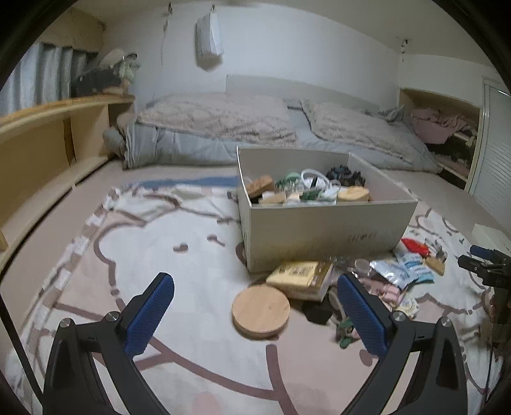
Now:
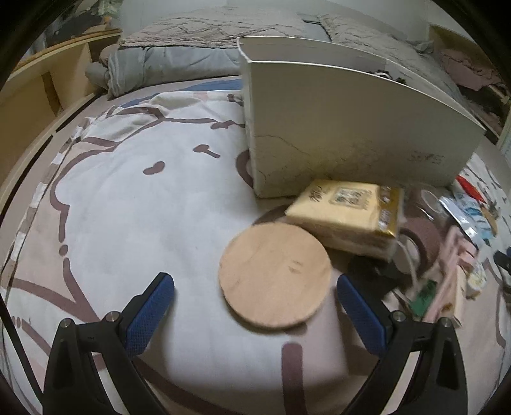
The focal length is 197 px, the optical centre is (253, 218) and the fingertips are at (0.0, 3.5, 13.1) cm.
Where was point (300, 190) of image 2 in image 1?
[274, 267]
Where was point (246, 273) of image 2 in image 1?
[246, 309]
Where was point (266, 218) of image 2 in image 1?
[255, 283]
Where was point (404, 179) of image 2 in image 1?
[345, 254]
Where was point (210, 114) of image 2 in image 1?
[215, 209]
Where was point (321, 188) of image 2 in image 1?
[286, 266]
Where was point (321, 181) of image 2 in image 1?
[286, 262]
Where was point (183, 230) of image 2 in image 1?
[208, 289]
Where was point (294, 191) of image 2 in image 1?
[271, 267]
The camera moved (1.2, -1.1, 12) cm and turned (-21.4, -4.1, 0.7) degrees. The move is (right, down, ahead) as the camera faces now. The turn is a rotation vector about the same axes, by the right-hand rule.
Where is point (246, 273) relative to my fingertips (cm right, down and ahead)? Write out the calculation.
Match in image 1: (246, 309)
Lens distortion: too large to triangulate
Estimated depth ≈ 10.9 cm
Right of the camera = (x - centre x) × depth / focal length = (246 - 253) × 10.9 / 197 = -0.4 cm
Down from the camera = (y - centre y) × depth / focal length = (273 - 218) × 10.9 / 197 = 3.0 cm
Offset = (right, down, depth) - fingertips = (-0.4, 3.0, 10.9) - (0.0, 3.5, 13.1) = (-0.4, -0.5, -2.2) cm
If I closed now, would that point be between the fingertips? yes
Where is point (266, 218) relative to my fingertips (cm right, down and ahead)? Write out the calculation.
Match in image 1: (255, 283)
Lens distortion: too large to triangulate
Estimated depth ≈ 15.4 cm
Right of the camera = (x - centre x) × depth / focal length = (266 - 253) × 15.4 / 197 = 1.0 cm
Down from the camera = (y - centre y) × depth / focal length = (218 - 218) × 15.4 / 197 = 0.0 cm
Offset = (right, down, depth) - fingertips = (1.0, 0.0, 15.4) - (0.0, 3.5, 13.1) = (1.0, -3.5, 2.3) cm
If I closed now, would that point be between the fingertips? no
